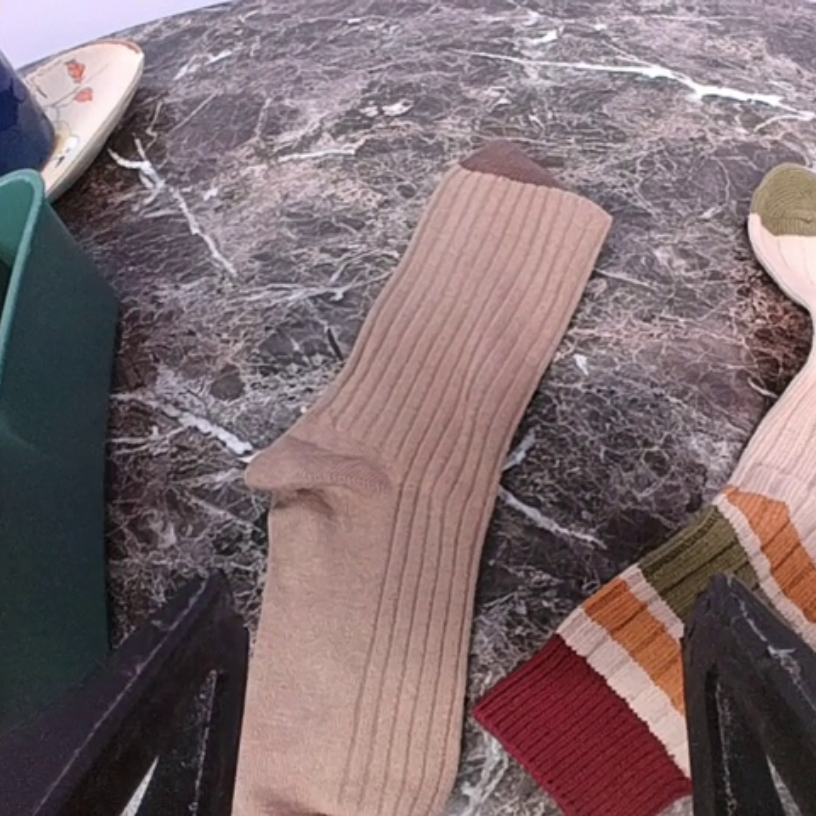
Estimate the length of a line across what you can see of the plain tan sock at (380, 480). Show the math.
Real size ≈ 8.6 cm
Edges: (267, 449), (490, 511)
Apparent size = √((490 − 267)² + (511 − 449)²) = 231 px
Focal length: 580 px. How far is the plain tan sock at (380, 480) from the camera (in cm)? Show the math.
Depth = focal length × real size ÷ apparent size = 580 × 8.6 ÷ 231 = 21.6 cm
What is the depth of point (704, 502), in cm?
19.8
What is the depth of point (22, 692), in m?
0.13
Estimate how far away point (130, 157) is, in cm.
29.9
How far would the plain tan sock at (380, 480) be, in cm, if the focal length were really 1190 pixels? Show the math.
Depth = focal length × real size ÷ apparent size = 1190 × 8.6 ÷ 231 = 44.3 cm
